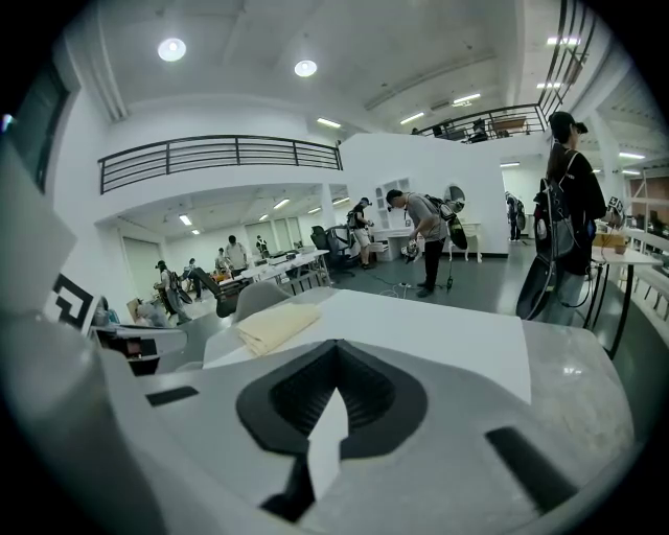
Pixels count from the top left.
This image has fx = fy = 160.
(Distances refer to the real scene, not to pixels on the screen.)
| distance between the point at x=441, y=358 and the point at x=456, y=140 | 5.9m |
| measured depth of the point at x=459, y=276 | 2.2m |
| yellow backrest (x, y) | No yellow backrest visible |
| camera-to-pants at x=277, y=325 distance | 0.5m |
